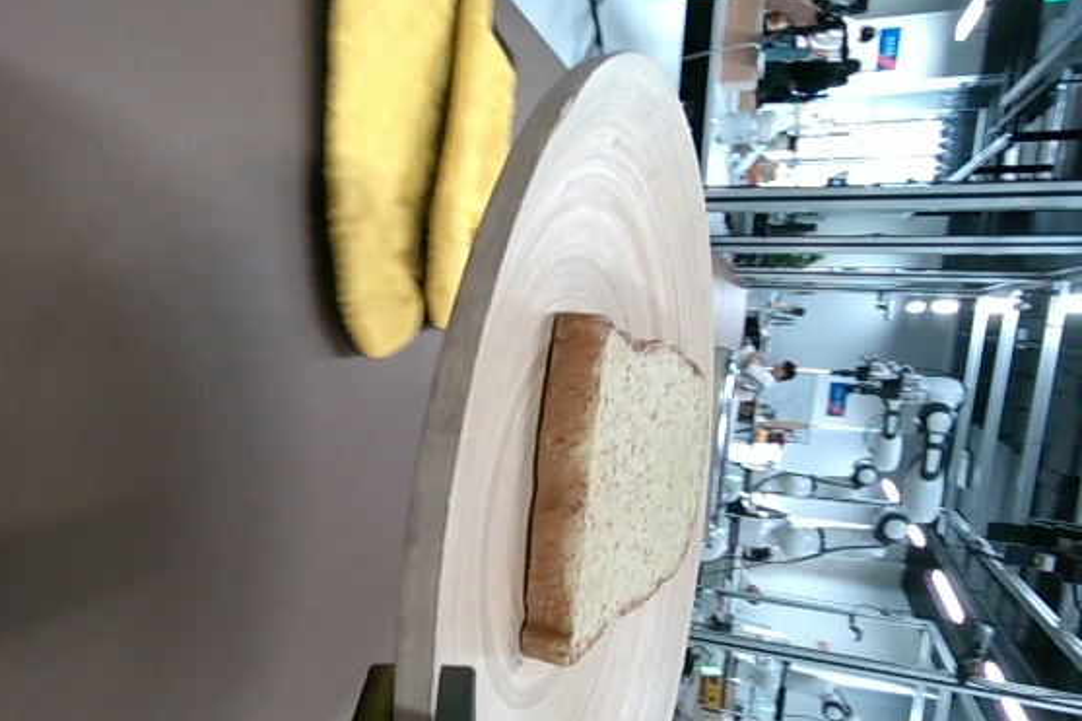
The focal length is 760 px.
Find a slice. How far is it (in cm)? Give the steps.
Location: (626, 405)
Endpoints: (601, 634), (635, 342)
Size in the image = √((635 − 601)² + (634 − 342)²) = 294 px
Real size ≈ 10.1 cm
Depth = focal length × real size / size in the image = 760 × 10.1 / 294 = 26.1 cm
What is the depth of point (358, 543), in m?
0.470
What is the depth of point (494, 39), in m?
0.500
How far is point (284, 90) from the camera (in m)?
0.357
